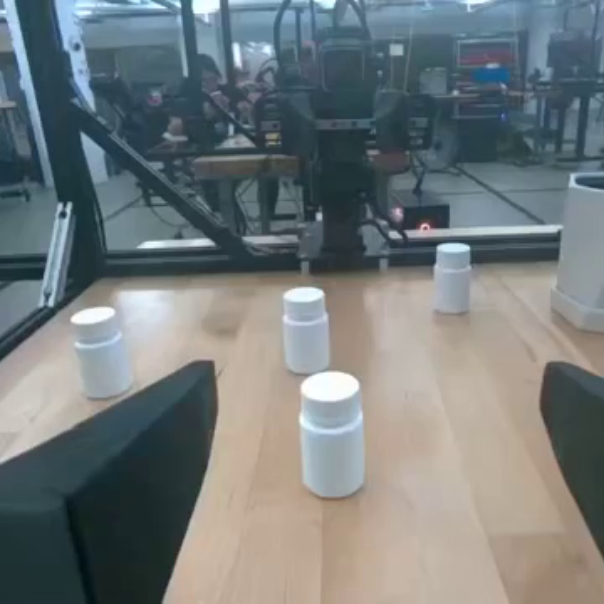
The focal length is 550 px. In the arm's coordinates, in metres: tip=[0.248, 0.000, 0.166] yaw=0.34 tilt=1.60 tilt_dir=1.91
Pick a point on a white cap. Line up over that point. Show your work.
White cap: pixel (329, 388)
Going straight down, the gripper lands: below the picture
Gap right in the picture ≈ -0.017 m
Gap up in the picture ≈ 0.200 m
Picture right, in the arm's axes = (cos(yaw), sin(yaw)) = (cos(0.34), sin(0.34)) = (0.943, 0.333)
Picture up, in the arm's axes = (-sin(yaw), cos(yaw)) = (-0.333, 0.943)
Move = gap right × picture right + gap up × picture up = -0.017 × (0.943, 0.333) + 0.200 × (-0.333, 0.943) = (-0.083, 0.183) m
Target = tip + move = (0.248, 0.000) + (-0.083, 0.183) = (0.165, 0.183) m
Distance to move = √((-0.083)² + 0.183²) = 0.201 m
Lined up to begin with (within 0.02 m)? 0.201 ≥ 0.02, so no
